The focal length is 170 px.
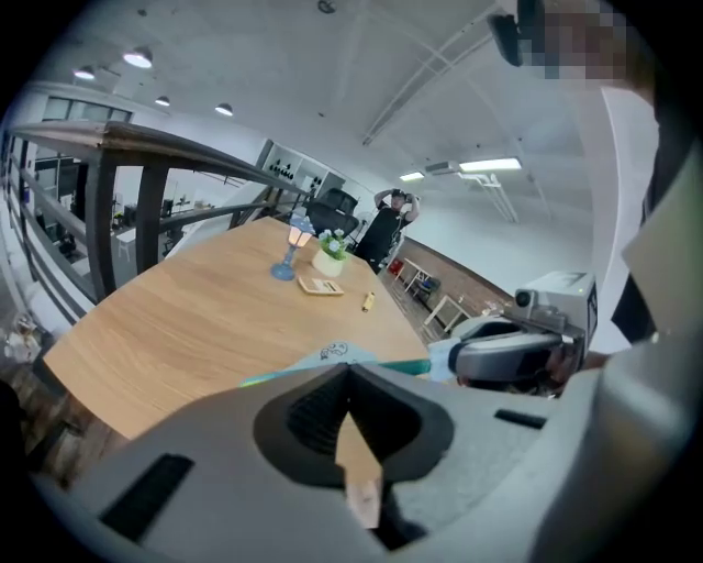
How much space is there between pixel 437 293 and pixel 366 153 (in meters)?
4.549

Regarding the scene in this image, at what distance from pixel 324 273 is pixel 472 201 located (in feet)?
15.432

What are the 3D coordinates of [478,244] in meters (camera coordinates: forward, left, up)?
(3.089, -2.888, 0.815)

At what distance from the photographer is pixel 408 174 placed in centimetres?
392.1

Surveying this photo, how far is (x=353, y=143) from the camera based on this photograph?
4.104 metres

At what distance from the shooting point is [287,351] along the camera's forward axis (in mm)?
271

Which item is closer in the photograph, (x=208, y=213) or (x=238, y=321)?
(x=238, y=321)

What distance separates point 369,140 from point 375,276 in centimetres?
479.6

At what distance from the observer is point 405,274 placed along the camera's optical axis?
4.826 m

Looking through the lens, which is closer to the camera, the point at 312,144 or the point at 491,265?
the point at 491,265

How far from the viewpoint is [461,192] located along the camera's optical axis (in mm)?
3692

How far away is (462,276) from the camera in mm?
3281

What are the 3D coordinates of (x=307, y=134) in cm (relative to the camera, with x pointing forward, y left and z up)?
(385.2, 122.8, 432.5)

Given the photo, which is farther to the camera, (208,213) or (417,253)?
(417,253)

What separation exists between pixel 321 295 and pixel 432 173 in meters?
3.880

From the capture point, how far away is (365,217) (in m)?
5.257

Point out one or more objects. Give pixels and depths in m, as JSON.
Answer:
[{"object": "potted plant", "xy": [330, 258], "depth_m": 0.627}, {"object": "small lamp", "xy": [289, 253], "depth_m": 0.460}]

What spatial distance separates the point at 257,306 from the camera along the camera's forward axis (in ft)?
1.066
